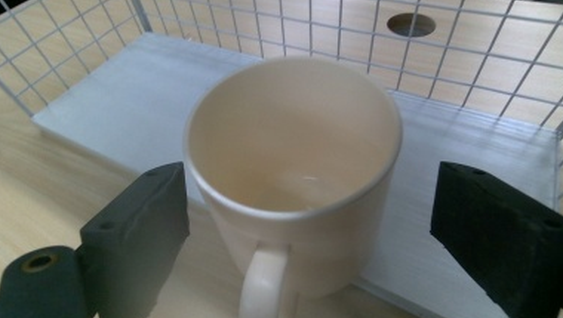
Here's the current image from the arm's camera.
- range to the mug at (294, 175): 19.0 cm
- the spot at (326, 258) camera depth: 12.1 cm
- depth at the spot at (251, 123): 16.2 cm
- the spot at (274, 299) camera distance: 9.3 cm
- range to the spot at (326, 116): 16.2 cm
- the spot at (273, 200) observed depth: 18.9 cm
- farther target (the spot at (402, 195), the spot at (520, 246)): The spot at (402, 195)
